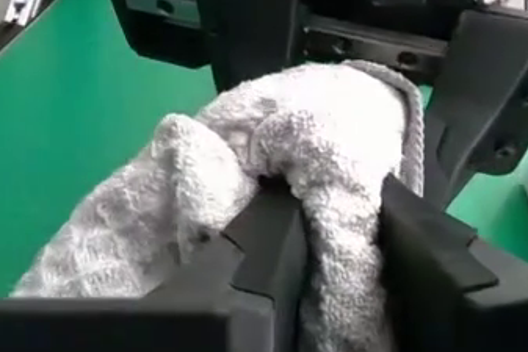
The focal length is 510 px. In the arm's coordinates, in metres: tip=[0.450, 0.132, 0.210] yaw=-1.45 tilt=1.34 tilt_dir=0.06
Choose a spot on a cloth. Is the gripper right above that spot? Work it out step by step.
Cloth: at (276, 160)
Spot straight below the gripper: (331, 190)
Gap right in the picture ≈ -0.015 m
Gap up in the picture ≈ -0.006 m (measured in the arm's xy plane; from this camera angle, the point appears above the landing spot)
Picture right, in the arm's axes = (cos(yaw), sin(yaw)) = (cos(-1.45), sin(-1.45)) = (0.121, -0.993)
Picture up, in the arm's axes = (-sin(yaw), cos(yaw)) = (0.993, 0.121)
Move = gap right × picture right + gap up × picture up = -0.015 × (0.121, -0.993) + (-0.006) × (0.993, 0.121) = (-0.008, 0.014) m
Goal = tip + move = (0.450, 0.132) + (-0.008, 0.014) = (0.442, 0.146) m
Length of the move = √((-0.008)² + 0.014²) = 0.016 m
Lined up (within 0.02 m)? 0.016 < 0.02, so yes
